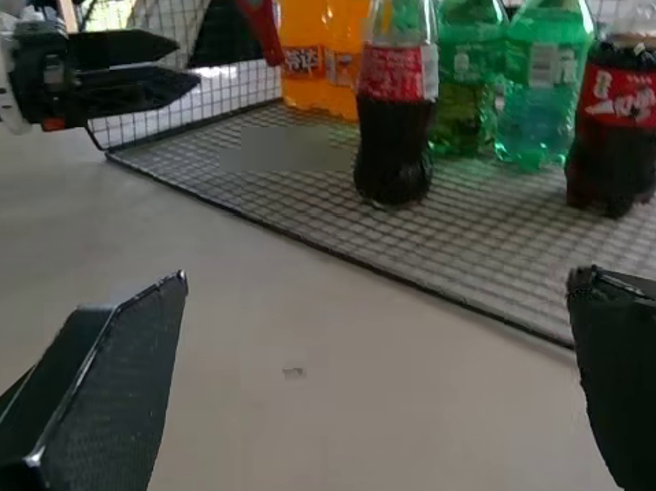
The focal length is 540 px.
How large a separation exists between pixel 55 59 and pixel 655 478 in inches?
14.24

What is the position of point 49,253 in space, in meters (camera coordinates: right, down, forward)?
(-0.170, 0.005, 0.326)

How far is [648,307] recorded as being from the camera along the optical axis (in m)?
0.077

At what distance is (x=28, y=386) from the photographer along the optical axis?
64 mm

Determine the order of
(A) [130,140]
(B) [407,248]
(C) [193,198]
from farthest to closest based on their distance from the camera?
(A) [130,140] > (C) [193,198] > (B) [407,248]

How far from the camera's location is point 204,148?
1.552 ft

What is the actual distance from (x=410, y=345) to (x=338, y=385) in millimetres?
41

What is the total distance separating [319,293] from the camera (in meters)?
0.289

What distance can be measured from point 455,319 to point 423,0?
19.7 centimetres

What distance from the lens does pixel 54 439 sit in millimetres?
58

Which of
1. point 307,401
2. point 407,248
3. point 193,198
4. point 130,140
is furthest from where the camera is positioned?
point 130,140

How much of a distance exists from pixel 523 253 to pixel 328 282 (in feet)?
0.382

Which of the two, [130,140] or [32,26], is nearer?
[32,26]

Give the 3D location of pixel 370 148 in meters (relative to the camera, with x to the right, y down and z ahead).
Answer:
(0.028, -0.064, 0.353)

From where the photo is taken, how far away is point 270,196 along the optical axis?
1.273 feet

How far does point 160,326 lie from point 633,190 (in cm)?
33.0

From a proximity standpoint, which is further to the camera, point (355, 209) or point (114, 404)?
point (355, 209)

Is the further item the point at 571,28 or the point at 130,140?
the point at 130,140

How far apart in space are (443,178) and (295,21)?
236mm

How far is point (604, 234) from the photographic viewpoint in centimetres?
33.3

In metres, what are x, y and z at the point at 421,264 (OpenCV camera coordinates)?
(0.053, 0.011, 0.307)

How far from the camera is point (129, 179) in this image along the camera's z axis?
0.424 metres

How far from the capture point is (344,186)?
40.0cm
